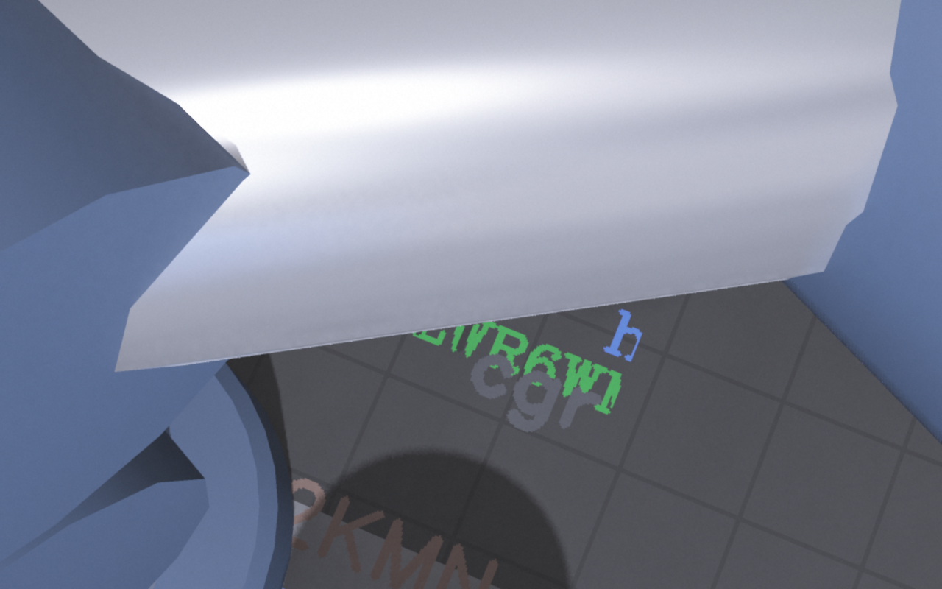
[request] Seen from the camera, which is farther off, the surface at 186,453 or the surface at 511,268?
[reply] the surface at 186,453
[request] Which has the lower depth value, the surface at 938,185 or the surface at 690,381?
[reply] the surface at 938,185
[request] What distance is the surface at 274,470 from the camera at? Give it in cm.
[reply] 37.3cm
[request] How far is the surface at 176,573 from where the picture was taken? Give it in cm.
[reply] 36.4cm
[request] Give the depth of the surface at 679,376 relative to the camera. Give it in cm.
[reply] 40.7cm
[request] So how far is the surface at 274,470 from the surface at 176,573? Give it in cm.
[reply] 3.5cm
